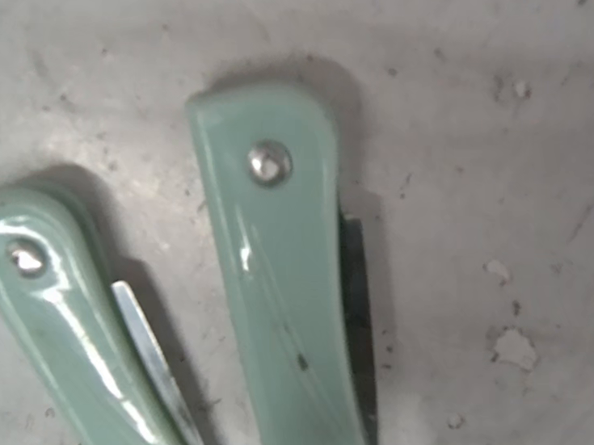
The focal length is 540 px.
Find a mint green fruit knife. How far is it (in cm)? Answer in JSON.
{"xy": [27, 236], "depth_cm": 9.1}
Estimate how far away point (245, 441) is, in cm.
11.4
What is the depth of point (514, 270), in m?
0.09
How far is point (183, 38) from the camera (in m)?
0.08
